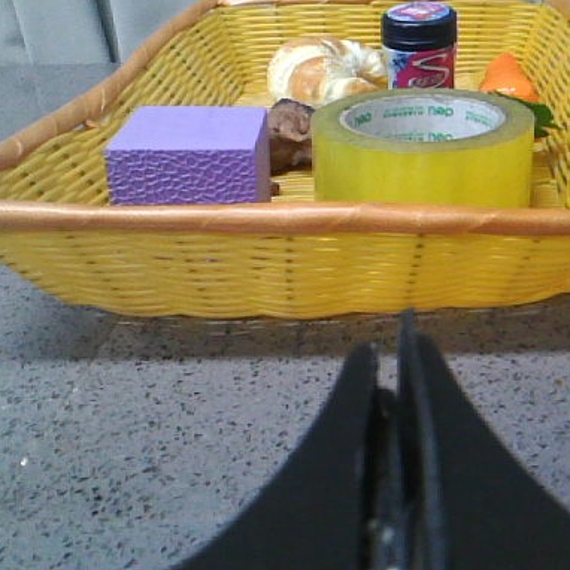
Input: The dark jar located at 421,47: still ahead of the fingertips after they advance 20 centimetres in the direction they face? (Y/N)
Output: Y
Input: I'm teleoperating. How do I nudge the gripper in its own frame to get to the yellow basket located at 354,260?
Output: 1.3 centimetres to the left / 4.4 centimetres down / 14.1 centimetres forward
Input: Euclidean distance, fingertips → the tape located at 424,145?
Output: About 21.2 centimetres
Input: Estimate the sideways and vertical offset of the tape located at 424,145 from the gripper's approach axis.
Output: 1.5 centimetres to the right / 2.1 centimetres down
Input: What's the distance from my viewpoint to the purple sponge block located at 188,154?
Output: About 29.9 centimetres
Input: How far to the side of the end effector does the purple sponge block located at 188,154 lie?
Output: 8.2 centimetres to the left
